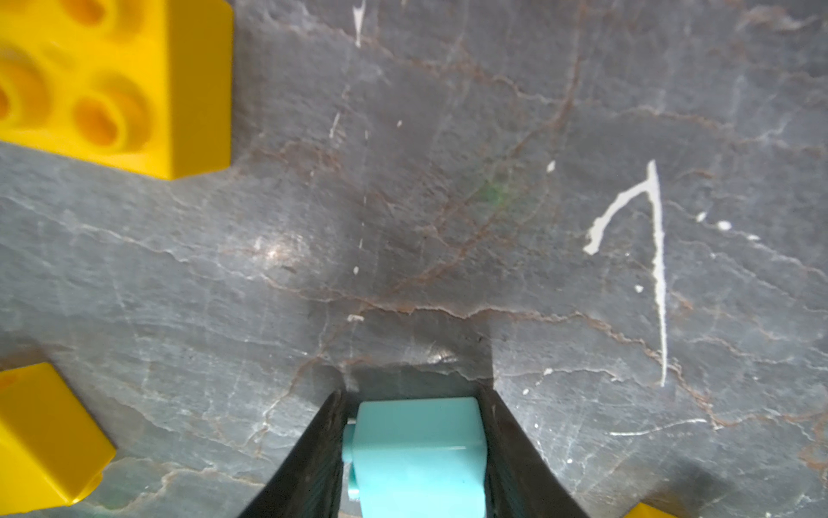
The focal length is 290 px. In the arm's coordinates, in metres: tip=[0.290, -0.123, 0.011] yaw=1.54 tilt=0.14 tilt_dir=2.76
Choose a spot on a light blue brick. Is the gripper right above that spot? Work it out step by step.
Light blue brick: at (416, 453)
Where the gripper would land: (413, 411)
Error right in the picture ≈ 0.000 m
Error up in the picture ≈ 0.002 m
Picture right, in the arm's axes = (cos(yaw), sin(yaw)) = (cos(1.54), sin(1.54)) = (0.031, 1.000)
Picture up, in the arm's axes = (-sin(yaw), cos(yaw)) = (-1.000, 0.031)
Move = error right × picture right + error up × picture up = 0.000 × (0.031, 1.000) + 0.002 × (-1.000, 0.031) = (-0.002, 0.000) m
Target = tip + move = (0.290, -0.123) + (-0.002, 0.000) = (0.288, -0.123) m
Distance to move = √((-0.002)² + 0.000²) = 0.002 m
Lined up (within 0.02 m)? 0.002 < 0.02, so yes
